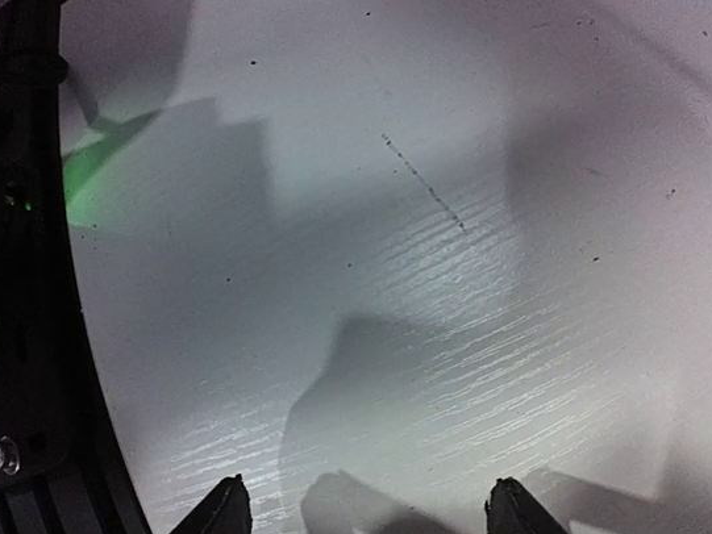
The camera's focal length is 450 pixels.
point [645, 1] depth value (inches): 5.2
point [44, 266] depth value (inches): 5.3
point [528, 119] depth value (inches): 4.9
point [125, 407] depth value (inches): 4.9
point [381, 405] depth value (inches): 4.4
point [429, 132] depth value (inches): 5.1
